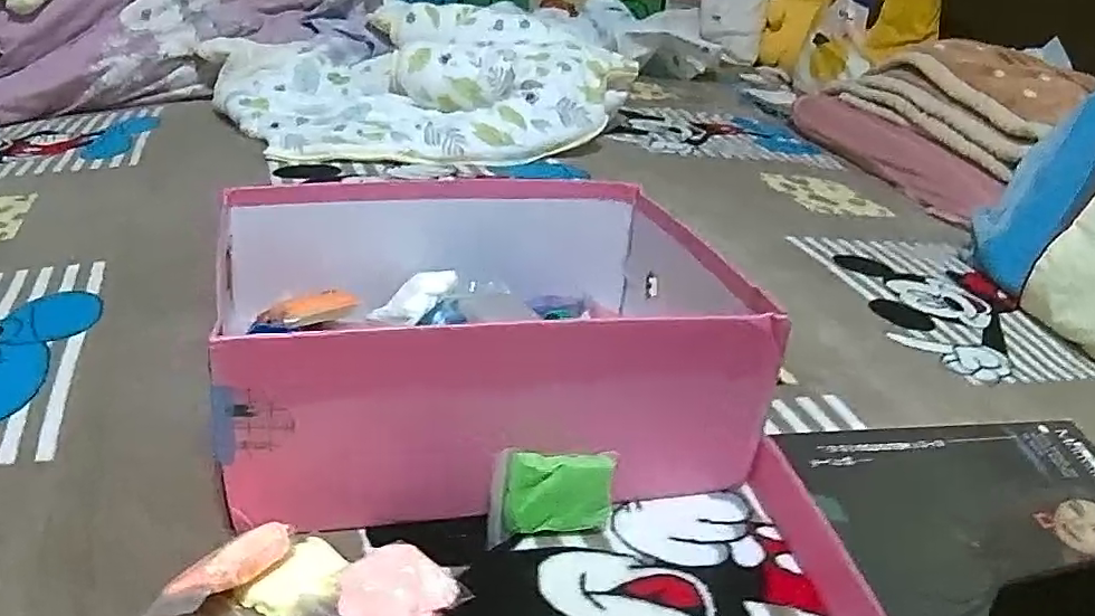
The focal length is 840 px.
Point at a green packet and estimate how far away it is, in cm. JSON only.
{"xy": [555, 489], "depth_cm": 40.3}
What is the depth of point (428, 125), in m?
0.99
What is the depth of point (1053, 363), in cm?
62.8
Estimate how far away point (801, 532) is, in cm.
40.0
